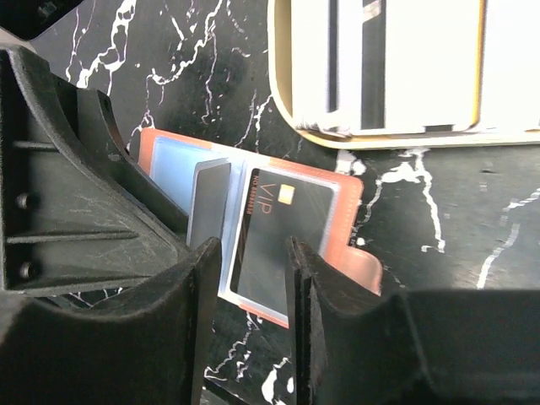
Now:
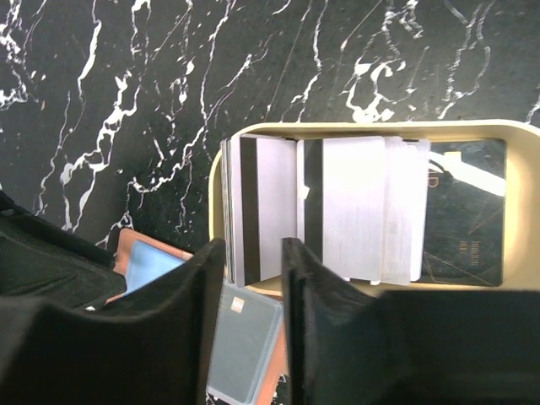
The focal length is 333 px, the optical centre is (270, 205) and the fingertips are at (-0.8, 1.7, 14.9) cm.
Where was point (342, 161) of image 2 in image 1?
out of view
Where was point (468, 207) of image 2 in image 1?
out of view
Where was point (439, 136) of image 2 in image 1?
out of view
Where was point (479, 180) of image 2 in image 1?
out of view
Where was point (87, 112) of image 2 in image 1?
[98, 6]
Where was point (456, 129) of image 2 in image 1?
out of view
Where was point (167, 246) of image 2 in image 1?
[194, 140]
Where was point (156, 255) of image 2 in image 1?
[181, 148]
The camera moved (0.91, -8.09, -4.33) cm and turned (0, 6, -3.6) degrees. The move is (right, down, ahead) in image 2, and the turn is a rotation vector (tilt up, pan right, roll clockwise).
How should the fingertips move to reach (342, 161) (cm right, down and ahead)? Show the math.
In image 1: out of view, so can't triangulate
Depth by eye ≈ 19.9 cm
Right of the camera = (x - centre x) · depth / focal length = (342 - 270) · 19.9 / 333 = 4.3 cm
Down from the camera = (y - centre y) · depth / focal length = (161 - 205) · 19.9 / 333 = -2.6 cm
From the fingertips = (right, down, depth) - fingertips = (4.3, -2.6, 19.9) - (-0.8, 1.7, 14.9) = (5.1, -4.3, 5.0) cm
Between the fingers? no
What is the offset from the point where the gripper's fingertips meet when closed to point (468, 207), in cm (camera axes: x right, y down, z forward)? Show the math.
In image 1: out of view, so can't triangulate
Depth by eye ≈ 19.3 cm
Right of the camera = (x - centre x) · depth / focal length = (468 - 270) · 19.3 / 333 = 11.5 cm
Down from the camera = (y - centre y) · depth / focal length = (207 - 205) · 19.3 / 333 = 0.1 cm
From the fingertips = (right, down, depth) - fingertips = (11.5, 0.1, 19.3) - (-0.8, 1.7, 14.9) = (12.3, -1.6, 4.4) cm
Between the fingers? no
